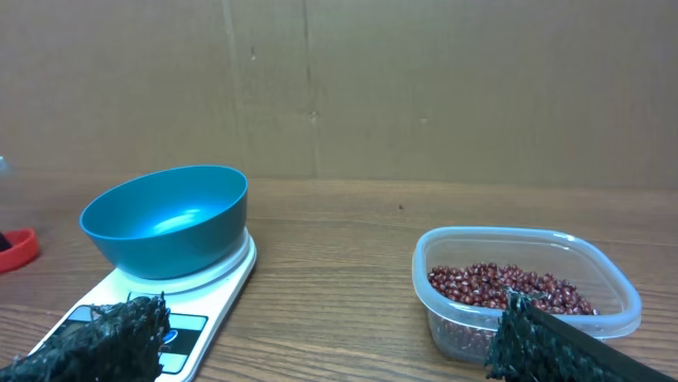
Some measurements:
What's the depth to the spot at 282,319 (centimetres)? 33.6 cm, roughly.
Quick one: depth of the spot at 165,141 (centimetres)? 68.4 cm from the camera.
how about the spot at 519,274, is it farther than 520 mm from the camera no
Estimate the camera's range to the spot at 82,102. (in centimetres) I'd say 68.1 cm.
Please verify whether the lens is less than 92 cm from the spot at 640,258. yes
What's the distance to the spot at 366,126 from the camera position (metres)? The depth is 0.594 m.
